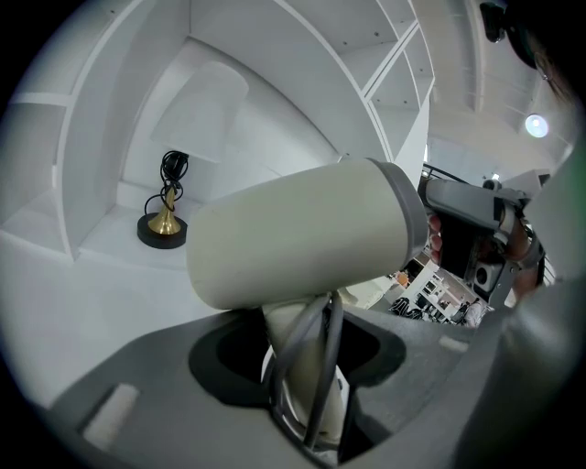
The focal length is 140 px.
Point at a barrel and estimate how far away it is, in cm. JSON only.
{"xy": [302, 234], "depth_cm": 6.9}
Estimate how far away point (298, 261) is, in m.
0.071
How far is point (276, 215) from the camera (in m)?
0.071
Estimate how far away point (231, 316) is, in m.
0.078
